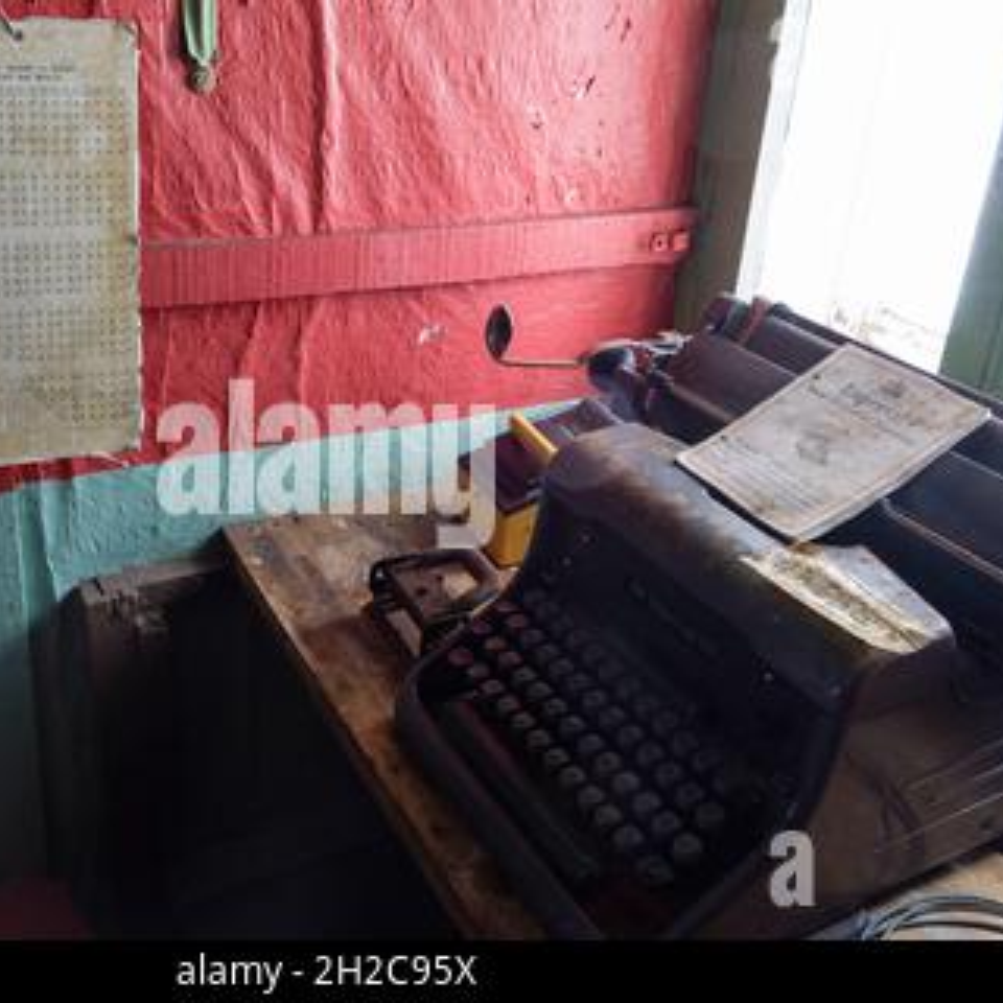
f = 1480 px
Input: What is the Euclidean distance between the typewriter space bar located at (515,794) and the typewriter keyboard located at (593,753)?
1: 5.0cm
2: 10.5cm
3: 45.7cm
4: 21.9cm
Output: 1: 5.0cm
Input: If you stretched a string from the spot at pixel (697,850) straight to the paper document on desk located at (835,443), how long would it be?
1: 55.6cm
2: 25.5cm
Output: 2: 25.5cm
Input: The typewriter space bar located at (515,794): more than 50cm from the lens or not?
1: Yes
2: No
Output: 1: Yes
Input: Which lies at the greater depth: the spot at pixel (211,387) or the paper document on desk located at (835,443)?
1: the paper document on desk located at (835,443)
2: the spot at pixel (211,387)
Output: 2: the spot at pixel (211,387)
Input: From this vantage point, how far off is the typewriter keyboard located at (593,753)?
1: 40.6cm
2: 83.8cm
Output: 2: 83.8cm
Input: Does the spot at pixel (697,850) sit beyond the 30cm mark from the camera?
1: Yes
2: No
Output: 1: Yes
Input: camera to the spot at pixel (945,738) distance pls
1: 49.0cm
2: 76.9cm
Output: 2: 76.9cm
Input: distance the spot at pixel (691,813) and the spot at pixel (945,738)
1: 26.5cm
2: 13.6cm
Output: 2: 13.6cm
